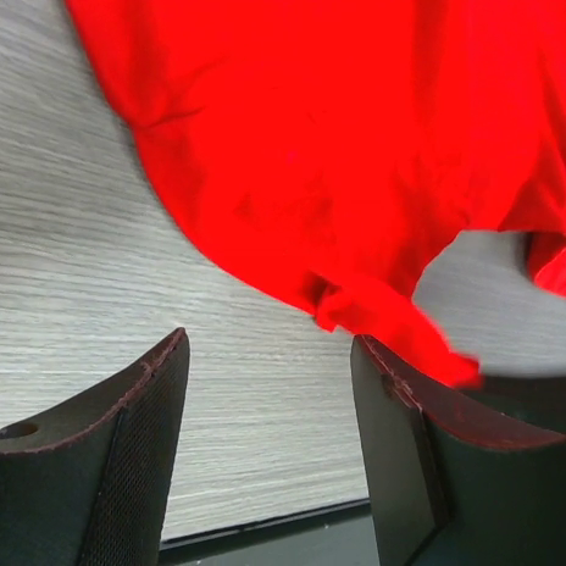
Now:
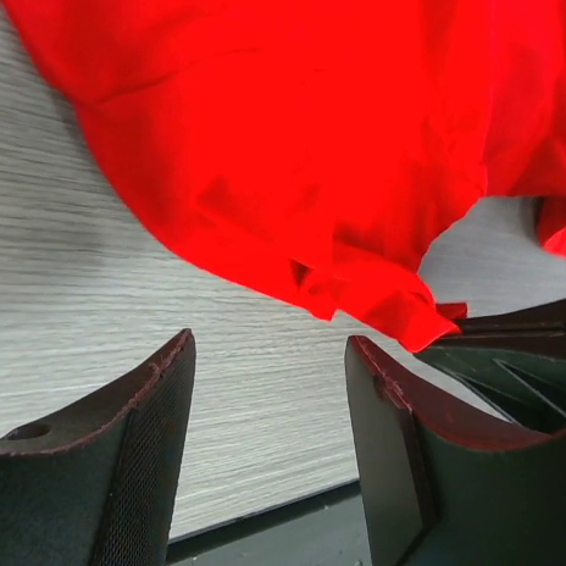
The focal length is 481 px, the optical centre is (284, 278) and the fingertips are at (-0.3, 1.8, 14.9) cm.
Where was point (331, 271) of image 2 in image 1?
[339, 285]
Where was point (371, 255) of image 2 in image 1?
[369, 272]
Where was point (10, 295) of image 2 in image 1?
[61, 283]
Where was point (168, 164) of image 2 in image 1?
[202, 181]
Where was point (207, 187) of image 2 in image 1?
[235, 203]
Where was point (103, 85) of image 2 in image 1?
[155, 113]
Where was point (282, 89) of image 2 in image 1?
[296, 127]
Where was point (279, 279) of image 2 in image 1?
[293, 288]
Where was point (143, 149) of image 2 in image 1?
[183, 168]
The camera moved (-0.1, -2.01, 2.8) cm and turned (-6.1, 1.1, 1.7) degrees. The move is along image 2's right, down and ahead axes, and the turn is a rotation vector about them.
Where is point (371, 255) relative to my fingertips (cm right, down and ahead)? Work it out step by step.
In image 1: (369, 272)
Lens distortion: small
Corrected for the turn = (369, 272) rotated by (6.1, -1.1, -1.7) degrees = (359, 218)
Disparity in y = 218 - 255 = -37 px
Pixels from centre = 218 - 278 = -60 px
Depth = (focal length × move down - pixels from centre × move ahead) / disparity = (481 × (-2.01) - (-60) × 2.8) / (-37) = (-966.81 - (-168)) / (-37) = -798.81 / (-37) = 21.6 cm
Right of the camera = (x - centre x) × depth / focal length = (371 - 284) × 21.6 / 481 = 3.9 cm
Down from the camera = (y - centre y) × depth / focal length = (255 - 278) × 21.6 / 481 = -1.0 cm
Offset = (right, down, depth) - fingertips = (3.9, -1.0, 21.6) - (-0.3, 1.8, 14.9) = (4.2, -2.8, 6.7) cm
Between the fingers? no
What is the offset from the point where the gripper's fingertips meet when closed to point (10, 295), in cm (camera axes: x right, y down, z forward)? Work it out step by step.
In image 1: (61, 283)
Lens distortion: small
Corrected for the turn = (61, 283) rotated by (6.1, -1.1, -1.7) degrees = (48, 238)
Disparity in y = 238 - 295 = -57 px
Pixels from centre = 238 - 278 = -40 px
Depth = (focal length × move down - pixels from centre × move ahead) / disparity = (481 × (-2.01) - (-40) × 2.8) / (-57) = (-966.81 - (-112)) / (-57) = -854.81 / (-57) = 15.0 cm
Right of the camera = (x - centre x) × depth / focal length = (10 - 284) × 15.0 / 481 = -8.5 cm
Down from the camera = (y - centre y) × depth / focal length = (295 - 278) × 15.0 / 481 = 0.5 cm
Offset = (right, down, depth) - fingertips = (-8.5, 0.5, 15.0) - (-0.3, 1.8, 14.9) = (-8.2, -1.3, 0.1) cm
Between the fingers? no
